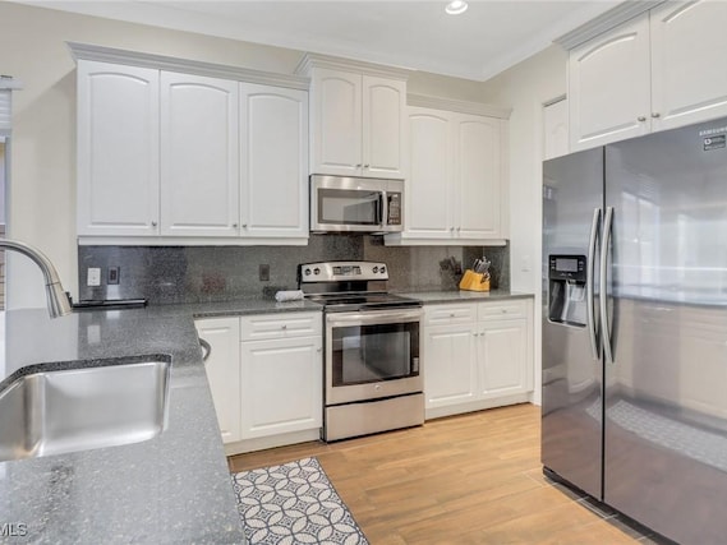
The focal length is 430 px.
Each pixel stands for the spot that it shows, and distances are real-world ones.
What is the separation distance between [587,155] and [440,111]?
162 cm

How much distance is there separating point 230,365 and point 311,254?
1088mm

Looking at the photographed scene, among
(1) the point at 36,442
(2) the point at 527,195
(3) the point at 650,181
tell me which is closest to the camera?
(1) the point at 36,442

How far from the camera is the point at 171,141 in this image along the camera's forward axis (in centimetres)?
261

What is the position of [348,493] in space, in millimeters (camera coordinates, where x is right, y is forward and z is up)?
(-81, 2192, -1129)

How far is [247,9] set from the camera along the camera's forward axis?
2.85 m

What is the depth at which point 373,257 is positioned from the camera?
3.49 metres

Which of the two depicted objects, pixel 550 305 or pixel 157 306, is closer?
pixel 550 305

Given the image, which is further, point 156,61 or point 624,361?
point 156,61

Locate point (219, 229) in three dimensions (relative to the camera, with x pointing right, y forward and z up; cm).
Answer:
(-93, 273, 28)

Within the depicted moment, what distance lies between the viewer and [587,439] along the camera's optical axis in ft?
6.94

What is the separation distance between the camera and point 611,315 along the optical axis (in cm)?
195

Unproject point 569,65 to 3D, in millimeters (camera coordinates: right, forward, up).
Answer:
(1112, 2375, 1123)

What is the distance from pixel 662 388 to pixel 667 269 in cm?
48

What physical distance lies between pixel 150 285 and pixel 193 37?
5.69ft

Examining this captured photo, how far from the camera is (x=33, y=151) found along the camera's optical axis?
2.55 m

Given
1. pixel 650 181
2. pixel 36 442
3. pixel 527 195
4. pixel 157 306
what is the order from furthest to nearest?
pixel 527 195
pixel 157 306
pixel 650 181
pixel 36 442

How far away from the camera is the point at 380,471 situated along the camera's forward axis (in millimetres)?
2417

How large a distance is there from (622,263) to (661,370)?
0.46m

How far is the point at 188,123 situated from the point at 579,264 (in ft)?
7.80

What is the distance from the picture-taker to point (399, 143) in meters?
3.22

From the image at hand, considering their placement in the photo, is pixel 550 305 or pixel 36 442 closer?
pixel 36 442

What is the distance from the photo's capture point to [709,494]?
1.63m
